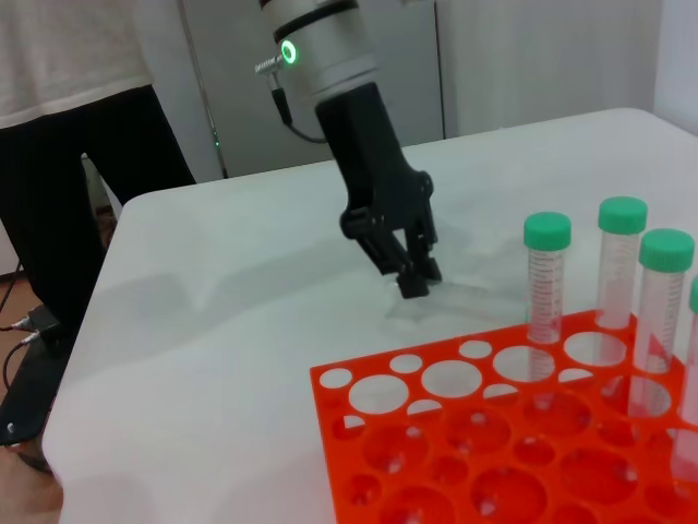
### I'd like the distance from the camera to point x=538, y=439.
Maybe 28.0 centimetres.

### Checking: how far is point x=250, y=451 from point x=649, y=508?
It comes to 22.3 centimetres.

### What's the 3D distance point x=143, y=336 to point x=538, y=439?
32.6 centimetres

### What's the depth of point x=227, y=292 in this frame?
Maybe 54.5 centimetres.

